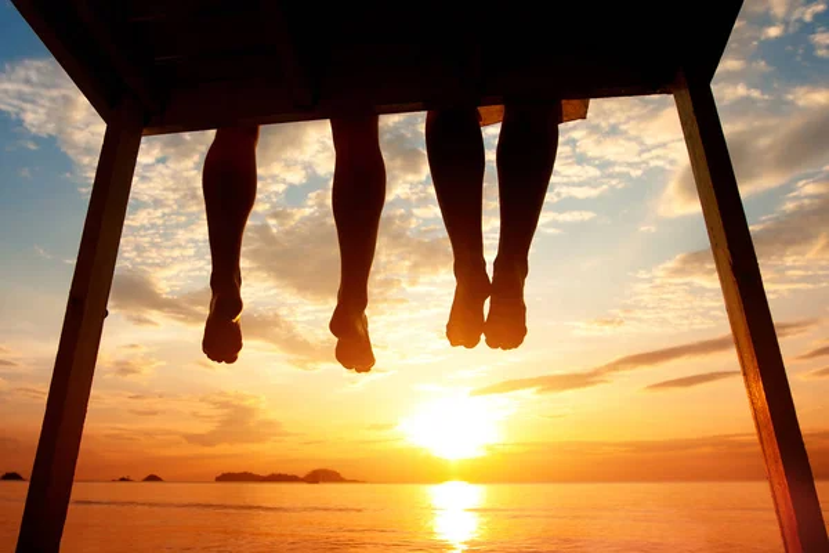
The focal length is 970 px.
Can you estimate how long the wooden beam at [343, 98] is in metres?
About 1.12 m.
How far away from the viewer does the wooden beam at [343, 98] sit in metres?
About 2.05 m.
